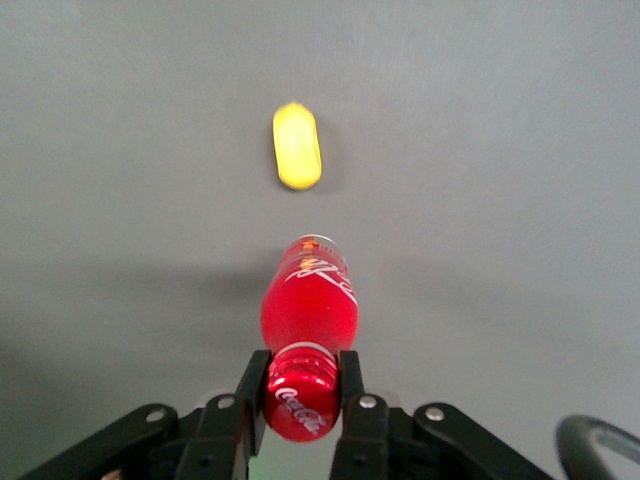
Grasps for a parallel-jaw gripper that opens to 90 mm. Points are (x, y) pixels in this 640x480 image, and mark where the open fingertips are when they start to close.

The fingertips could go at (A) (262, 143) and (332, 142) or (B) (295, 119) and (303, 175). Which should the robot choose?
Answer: A

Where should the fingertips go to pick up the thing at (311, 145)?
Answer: [[267, 150], [328, 145]]

